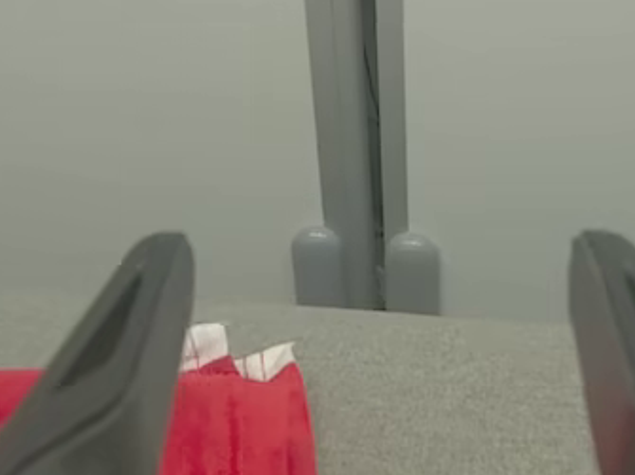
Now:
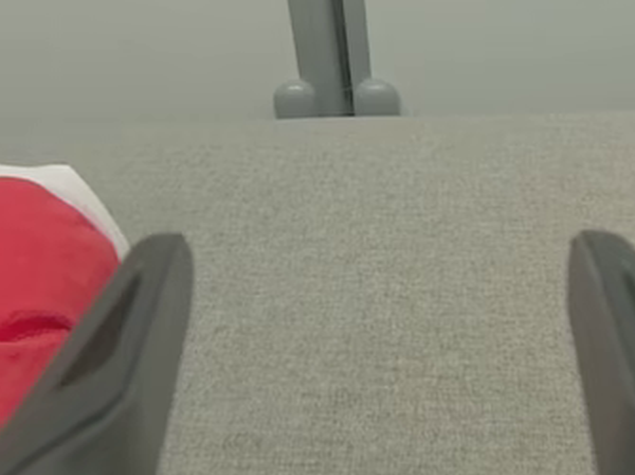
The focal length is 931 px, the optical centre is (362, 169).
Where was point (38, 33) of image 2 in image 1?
[30, 149]
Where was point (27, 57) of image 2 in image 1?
[15, 176]
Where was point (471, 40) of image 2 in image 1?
[530, 199]
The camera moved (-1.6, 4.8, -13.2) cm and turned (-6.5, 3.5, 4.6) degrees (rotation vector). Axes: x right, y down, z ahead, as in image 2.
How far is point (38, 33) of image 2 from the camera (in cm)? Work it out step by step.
Match in image 1: (30, 149)
Lens distortion: small
Corrected for the turn = (30, 149) rotated by (6.5, -3.5, -4.6) degrees = (-43, 71)
Shift in x = -43 − 38 = -81 px
Pixels from centre = -43 − 362 = -405 px
Depth = (focal length × move right − pixels from centre × move ahead) ÷ shift = (931 × (-1.6) − (-405) × (-13.2)) ÷ (-81) = (-1489.6 − 5346) ÷ (-81) = -6835.6 ÷ (-81) = 84.4 cm
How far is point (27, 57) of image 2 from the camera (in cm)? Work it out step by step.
Match in image 1: (15, 176)
Lens distortion: small
Corrected for the turn = (15, 176) rotated by (6.5, -3.5, -4.6) degrees = (-55, 100)
Shift in x = -55 − 27 = -82 px
Pixels from centre = -55 − 362 = -417 px
Depth = (focal length × move right − pixels from centre × move ahead) ÷ shift = (931 × (-1.6) − (-417) × (-13.2)) ÷ (-82) = (-1489.6 − 5504.4) ÷ (-82) = -6994 ÷ (-82) = 85.3 cm
